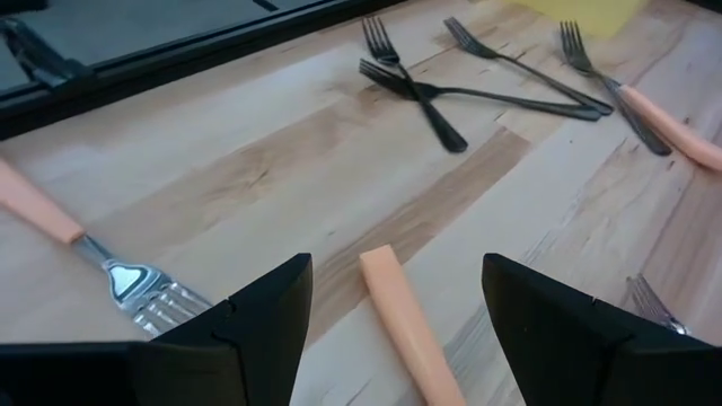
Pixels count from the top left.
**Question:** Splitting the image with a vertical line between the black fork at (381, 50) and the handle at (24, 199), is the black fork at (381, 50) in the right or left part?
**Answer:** Right.

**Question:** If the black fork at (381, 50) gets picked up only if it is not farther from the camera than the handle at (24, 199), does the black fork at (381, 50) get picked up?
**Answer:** No.

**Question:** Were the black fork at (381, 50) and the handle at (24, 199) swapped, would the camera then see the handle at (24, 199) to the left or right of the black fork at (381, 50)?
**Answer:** Right.

